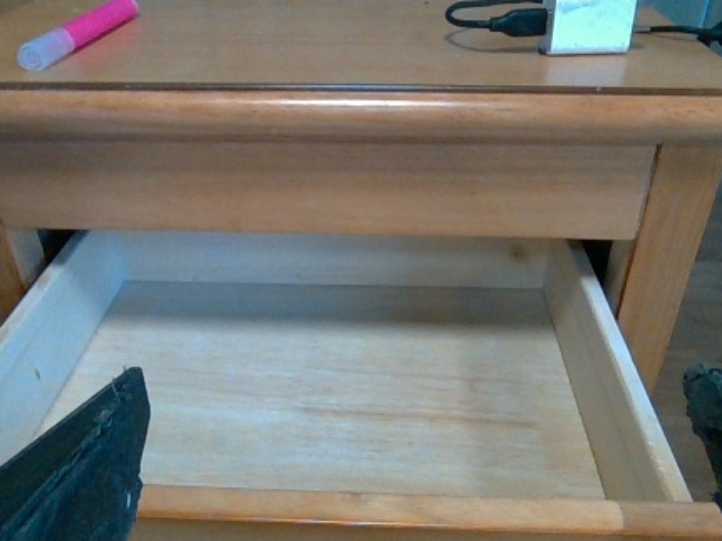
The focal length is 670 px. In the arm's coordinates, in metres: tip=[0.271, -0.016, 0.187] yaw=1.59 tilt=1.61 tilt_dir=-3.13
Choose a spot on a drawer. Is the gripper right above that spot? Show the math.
Drawer: at (598, 360)
Going straight down, the gripper lands: below the image
Offset right in the image ≈ 0.126 m
Offset up in the image ≈ 0.226 m
Image right, in the arm's axes = (cos(yaw), sin(yaw)) = (cos(1.59), sin(1.59)) = (-0.019, 1.000)
Image up, in the arm's axes = (-sin(yaw), cos(yaw)) = (-1.000, -0.019)
Move = offset right × image right + offset up × image up = 0.126 × (-0.019, 1.000) + 0.226 × (-1.000, -0.019) = (-0.228, 0.122) m
New position = tip + move = (0.271, -0.016) + (-0.228, 0.122) = (0.043, 0.106) m
Distance to move = √((-0.228)² + 0.122²) = 0.259 m
Lined up (within 0.02 m)? 0.259 ≥ 0.02, so no
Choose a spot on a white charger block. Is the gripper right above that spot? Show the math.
White charger block: at (588, 15)
Going straight down, the gripper lands: below the image
Offset right in the image ≈ 0.124 m
Offset up in the image ≈ 0.310 m
Image right, in the arm's axes = (cos(yaw), sin(yaw)) = (cos(1.59), sin(1.59)) = (-0.019, 1.000)
Image up, in the arm's axes = (-sin(yaw), cos(yaw)) = (-1.000, -0.019)
Move = offset right × image right + offset up × image up = 0.124 × (-0.019, 1.000) + 0.310 × (-1.000, -0.019) = (-0.312, 0.118) m
New position = tip + move = (0.271, -0.016) + (-0.312, 0.118) = (-0.041, 0.102) m
Distance to move = √((-0.312)² + 0.118²) = 0.334 m
Lined up (within 0.02 m)? 0.334 ≥ 0.02, so no
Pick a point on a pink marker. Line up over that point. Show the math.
Pink marker: at (76, 30)
Going straight down, the gripper lands: below the image
Offset right in the image ≈ -0.177 m
Offset up in the image ≈ 0.334 m
Image right, in the arm's axes = (cos(yaw), sin(yaw)) = (cos(1.59), sin(1.59)) = (-0.019, 1.000)
Image up, in the arm's axes = (-sin(yaw), cos(yaw)) = (-1.000, -0.019)
Move = offset right × image right + offset up × image up = -0.177 × (-0.019, 1.000) + 0.334 × (-1.000, -0.019) = (-0.331, -0.183) m
New position = tip + move = (0.271, -0.016) + (-0.331, -0.183) = (-0.060, -0.199) m
Distance to move = √((-0.331)² + (-0.183)²) = 0.378 m
Already lined up (within 0.02 m)? 0.378 ≥ 0.02, so no
